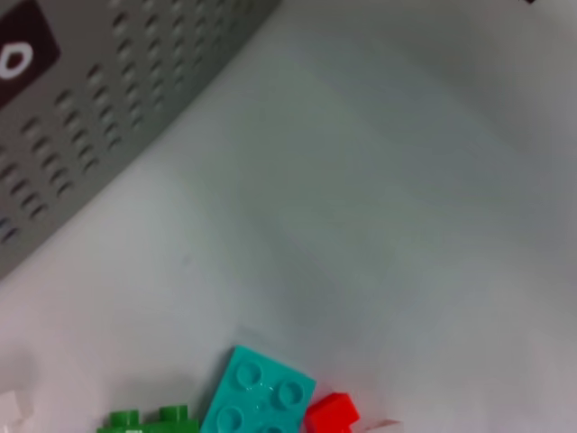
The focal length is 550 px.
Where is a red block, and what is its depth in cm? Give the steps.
Position in the image: (331, 415)
Opposite edges: (306, 413), (357, 413)
Apparent size = 357 - 306 = 51 px
Real size ≈ 1.8 cm
Distance from the camera = focal length * real size / apparent size = 550 * 1.8 / 51 = 19.4 cm
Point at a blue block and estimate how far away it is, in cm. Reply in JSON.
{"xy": [263, 396], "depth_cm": 18.6}
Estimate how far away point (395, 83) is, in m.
0.240
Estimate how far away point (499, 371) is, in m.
0.214
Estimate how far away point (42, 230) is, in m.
0.173
